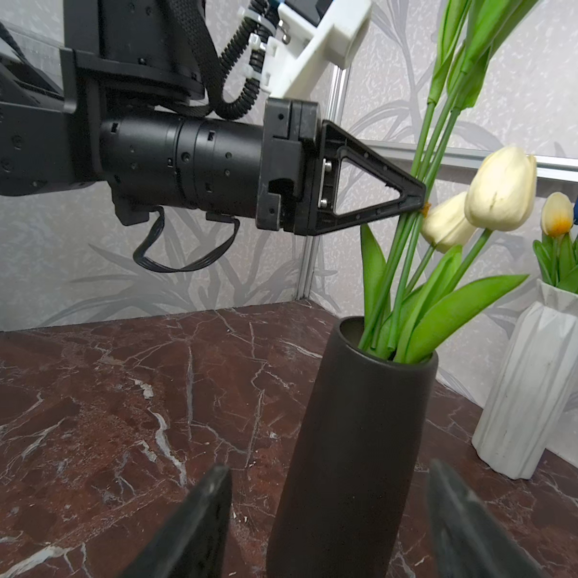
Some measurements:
Prompt: Which direction, left or right from the camera's perspective, does the black vase at (354, 456) travel if someone pushes it directly away from the white vase at (550, 340)?
Response: Left

Prompt: With the camera's rightward direction counted as positive, is the sideways correction the gripper needs to line up with the white vase at (550, 340) positive or negative?
Response: Positive

Prompt: With two side-by-side cameras at this spot, which would have the bigger pixel offset between views: the white vase at (550, 340) or the black vase at (354, 456)?
Response: The black vase

Prompt: If the two objects were slid sideways until they lined up along the camera's line of sight, which would be blocked from view, the white vase at (550, 340) or the black vase at (354, 456)?
Response: The white vase

